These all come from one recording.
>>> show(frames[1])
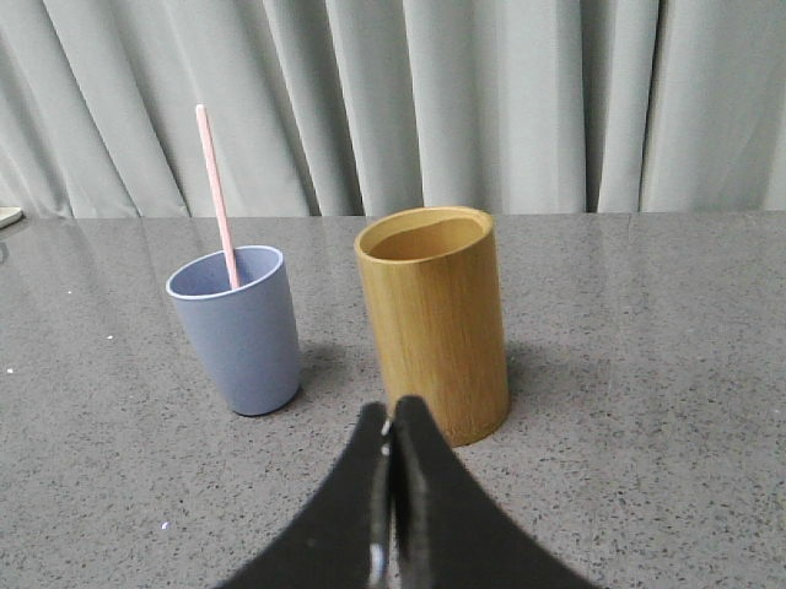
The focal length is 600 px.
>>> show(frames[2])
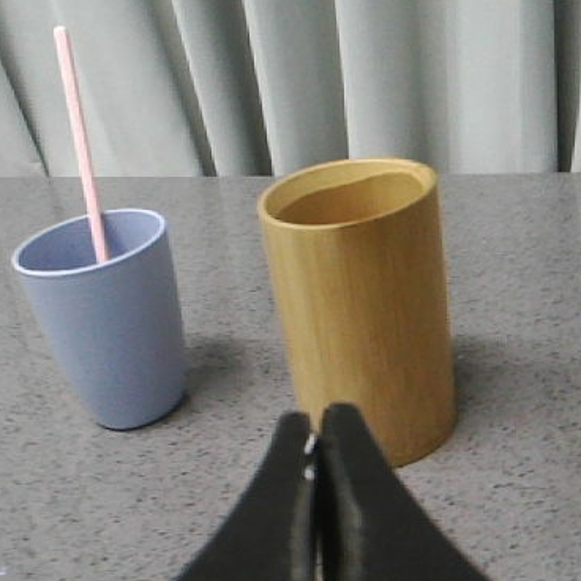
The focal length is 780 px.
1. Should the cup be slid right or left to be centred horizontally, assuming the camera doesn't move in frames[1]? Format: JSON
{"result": "right"}
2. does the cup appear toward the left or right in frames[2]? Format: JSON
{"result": "left"}
